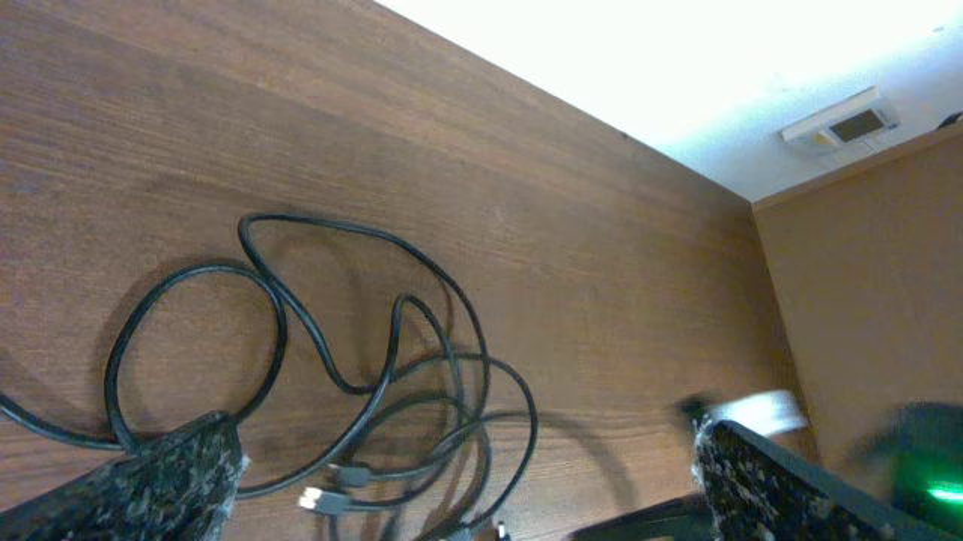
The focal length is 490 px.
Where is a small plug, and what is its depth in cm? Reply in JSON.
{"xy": [325, 502], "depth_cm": 30.7}
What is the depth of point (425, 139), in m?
0.459
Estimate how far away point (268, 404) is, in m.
0.305
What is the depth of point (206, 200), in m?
0.318
